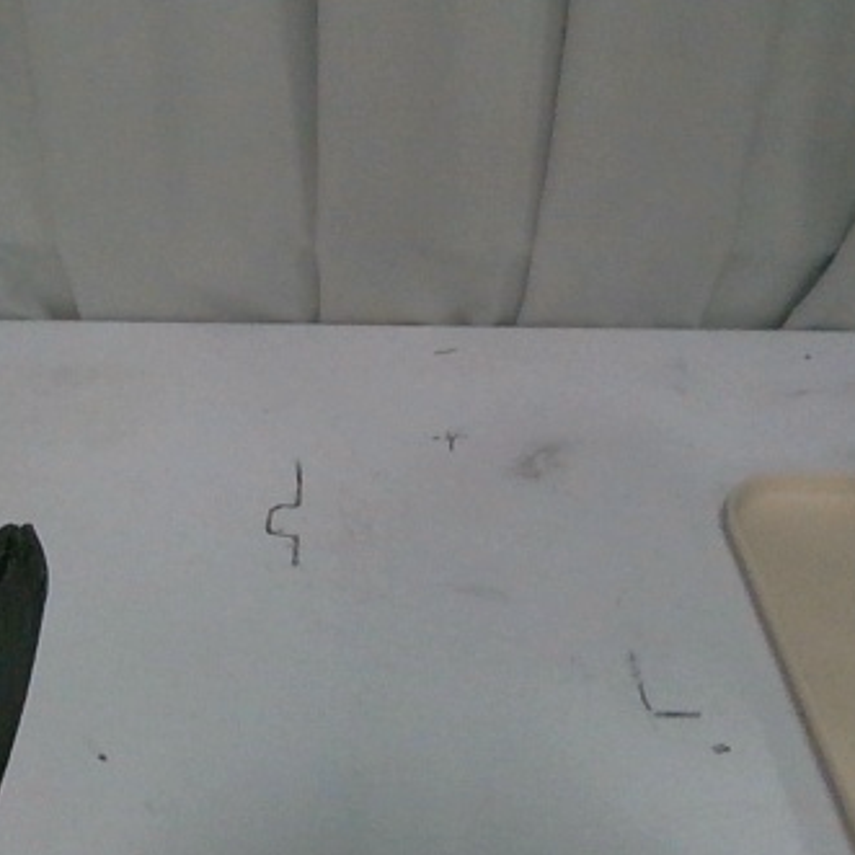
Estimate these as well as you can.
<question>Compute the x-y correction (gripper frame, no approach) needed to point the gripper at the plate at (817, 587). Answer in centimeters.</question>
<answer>19.0 cm to the right and 24.8 cm down</answer>
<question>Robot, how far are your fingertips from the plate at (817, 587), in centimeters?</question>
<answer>Approximately 39.6 cm</answer>
